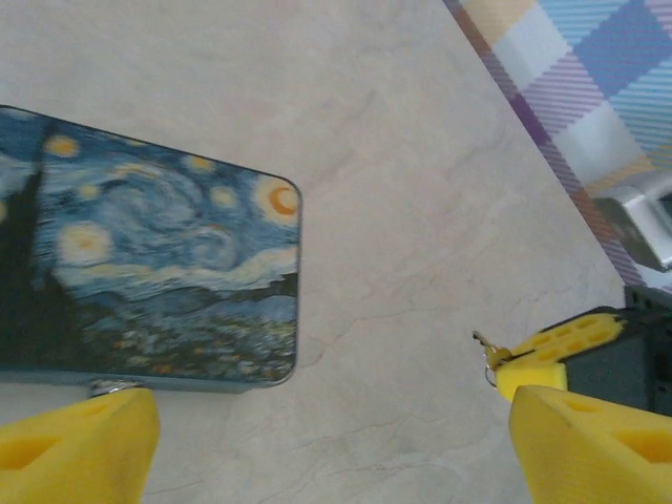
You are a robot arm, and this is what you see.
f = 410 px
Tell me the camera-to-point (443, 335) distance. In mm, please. 373 millimeters.
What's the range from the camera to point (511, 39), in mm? 631 millimeters.
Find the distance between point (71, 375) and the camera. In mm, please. 180 millimeters.
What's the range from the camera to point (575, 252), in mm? 517 millimeters.
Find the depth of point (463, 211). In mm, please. 450 millimeters.
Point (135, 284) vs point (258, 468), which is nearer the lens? Point (135, 284).
